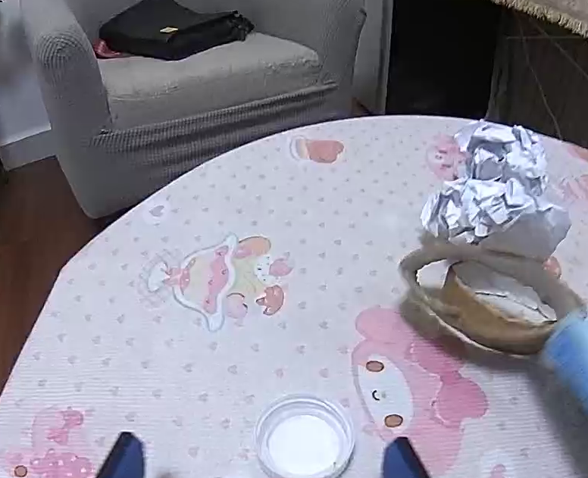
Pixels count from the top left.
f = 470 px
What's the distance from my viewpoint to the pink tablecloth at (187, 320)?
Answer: 179 mm.
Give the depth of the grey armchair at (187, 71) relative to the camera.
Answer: 907 mm.
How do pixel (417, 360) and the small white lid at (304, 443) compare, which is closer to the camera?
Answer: The small white lid at (304, 443).
